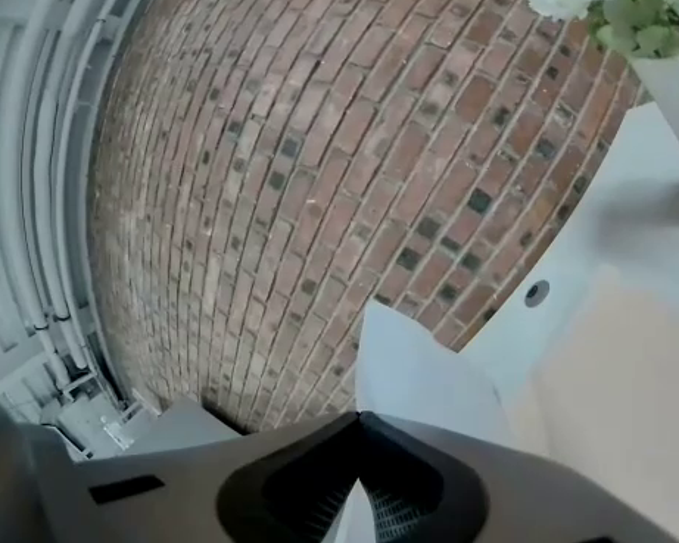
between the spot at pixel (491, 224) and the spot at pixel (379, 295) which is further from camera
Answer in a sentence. Of the pair the spot at pixel (491, 224) and the spot at pixel (379, 295), the one farther out is the spot at pixel (379, 295).
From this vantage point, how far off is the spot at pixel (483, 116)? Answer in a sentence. Seen from the camera, the spot at pixel (483, 116) lies at a depth of 351 millimetres.
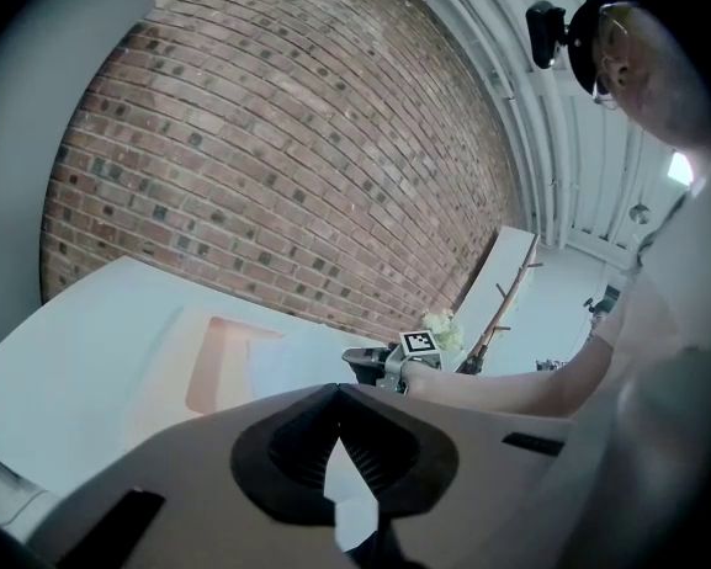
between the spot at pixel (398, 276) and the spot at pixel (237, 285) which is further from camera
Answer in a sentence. Of the pair the spot at pixel (398, 276) and the spot at pixel (237, 285), the one farther out is the spot at pixel (398, 276).
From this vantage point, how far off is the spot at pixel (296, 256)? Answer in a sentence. Seen from the camera, the spot at pixel (296, 256) lies at a depth of 643 millimetres.
